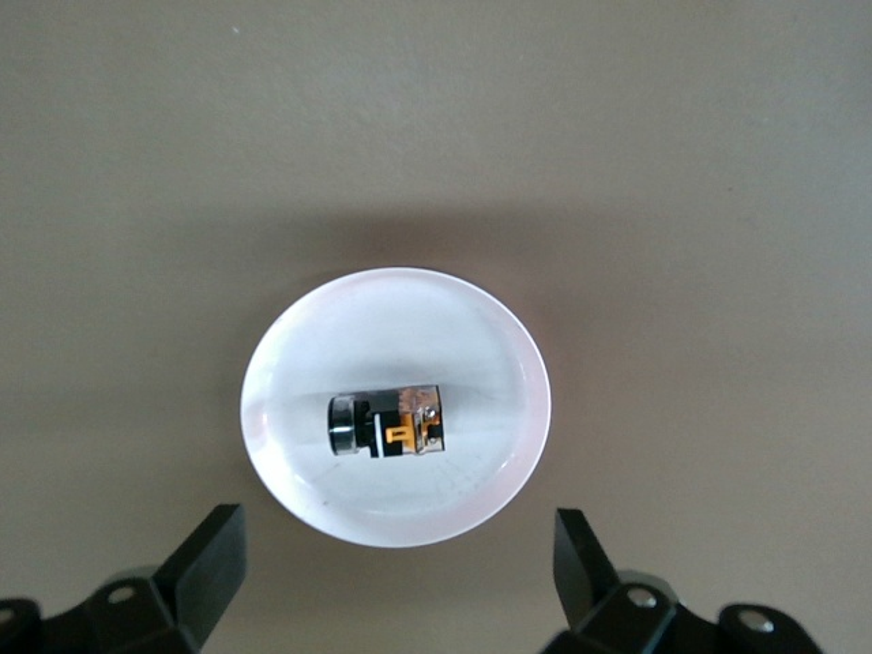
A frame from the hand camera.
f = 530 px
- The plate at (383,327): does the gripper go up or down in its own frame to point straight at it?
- up
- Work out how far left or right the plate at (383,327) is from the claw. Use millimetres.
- left by 21 mm
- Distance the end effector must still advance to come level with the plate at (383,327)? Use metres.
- 0.159 m
